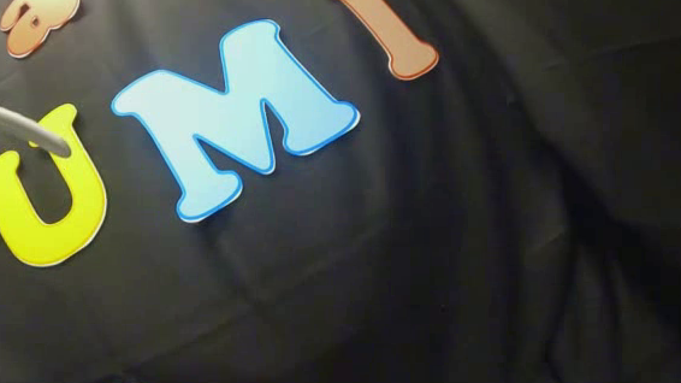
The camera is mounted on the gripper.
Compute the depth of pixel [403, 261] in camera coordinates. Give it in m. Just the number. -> 0.623
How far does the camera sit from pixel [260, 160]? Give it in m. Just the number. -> 0.552
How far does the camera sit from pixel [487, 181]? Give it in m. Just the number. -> 0.737
